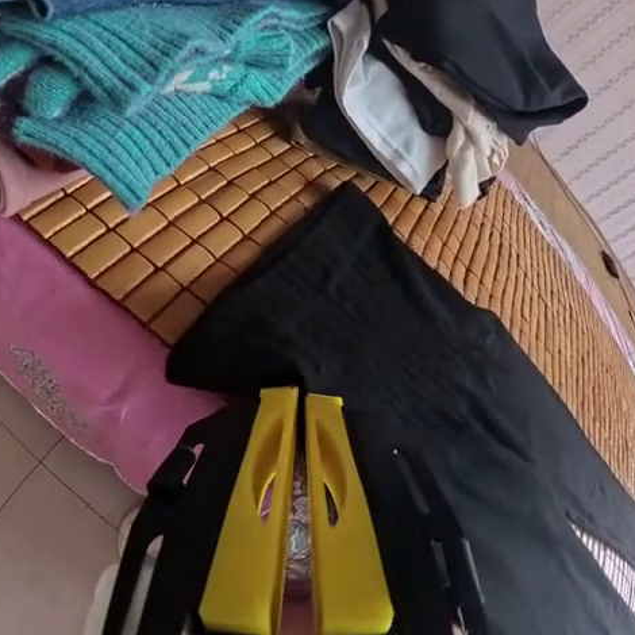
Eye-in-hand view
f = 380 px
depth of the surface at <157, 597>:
53 mm
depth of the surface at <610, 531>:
448 mm
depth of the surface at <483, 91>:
287 mm
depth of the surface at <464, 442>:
338 mm
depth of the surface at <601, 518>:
445 mm
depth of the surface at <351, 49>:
282 mm
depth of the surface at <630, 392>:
814 mm
